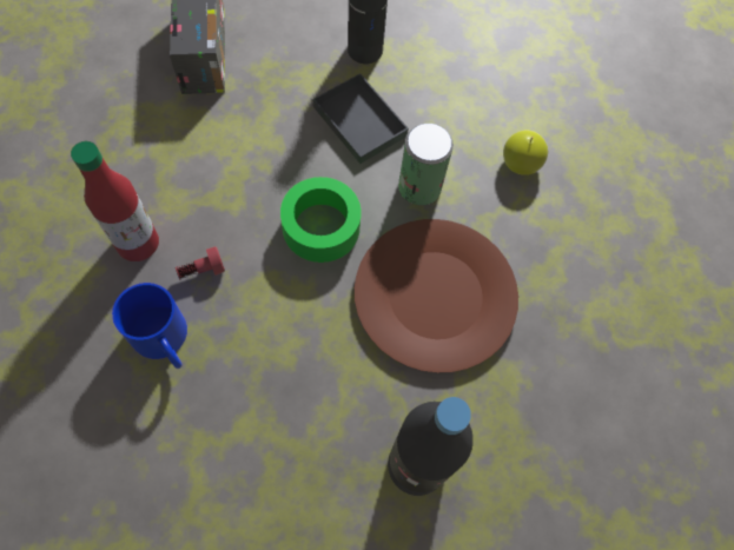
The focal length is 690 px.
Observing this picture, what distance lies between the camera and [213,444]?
2.914 feet

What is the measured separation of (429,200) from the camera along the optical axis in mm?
1025

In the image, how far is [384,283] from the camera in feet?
3.210

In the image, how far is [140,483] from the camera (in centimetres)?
86.6

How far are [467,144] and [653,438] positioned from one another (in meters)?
0.506

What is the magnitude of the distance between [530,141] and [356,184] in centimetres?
26.7

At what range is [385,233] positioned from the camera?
1.001 meters

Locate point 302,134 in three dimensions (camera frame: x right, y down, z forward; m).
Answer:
(-0.101, -0.218, 1.080)

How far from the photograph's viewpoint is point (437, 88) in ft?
3.696

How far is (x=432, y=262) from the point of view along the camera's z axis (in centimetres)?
99.8

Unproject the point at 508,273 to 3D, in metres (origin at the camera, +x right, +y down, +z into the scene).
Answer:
(0.201, -0.002, 0.984)

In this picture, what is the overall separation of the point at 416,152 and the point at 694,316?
0.463 m

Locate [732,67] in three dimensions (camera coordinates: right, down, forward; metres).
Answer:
(0.626, -0.356, 1.171)

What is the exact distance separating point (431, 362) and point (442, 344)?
0.105 feet

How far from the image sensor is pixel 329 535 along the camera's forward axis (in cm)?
85.1

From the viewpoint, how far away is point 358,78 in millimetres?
1111
